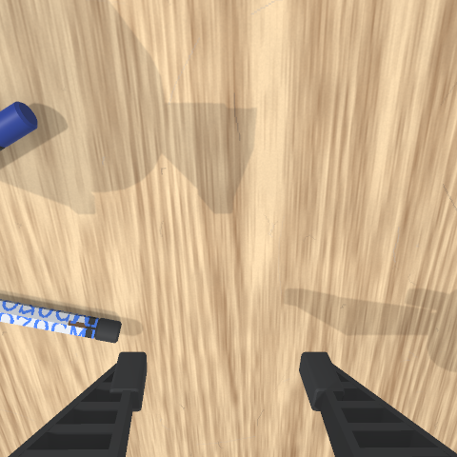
approach-axis distance from the gripper tips to the pencil at x=2, y=310	0.047 meters.
fingertips → the point at x=401, y=327	0.113 meters.
required lateral move for the pencil at x=2, y=310	Left.
